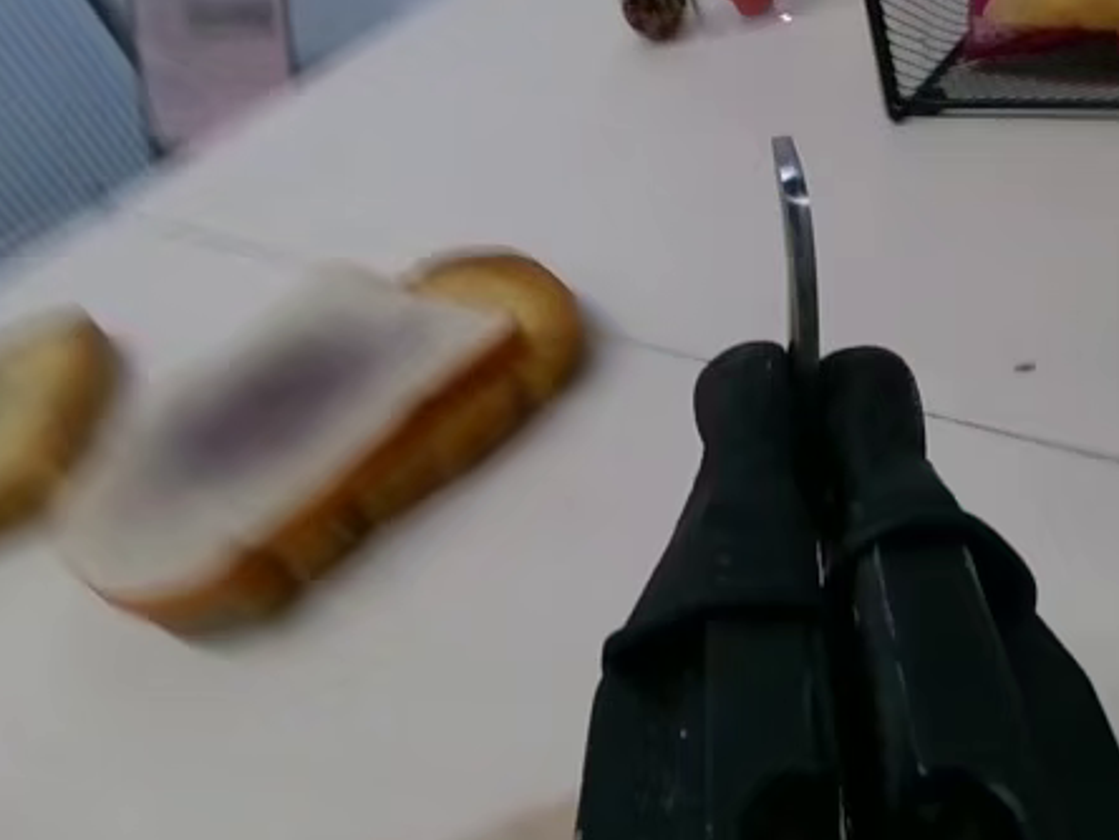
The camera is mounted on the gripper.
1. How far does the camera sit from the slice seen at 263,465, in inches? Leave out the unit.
11.2
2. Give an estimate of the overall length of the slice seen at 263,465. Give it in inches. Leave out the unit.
6.5
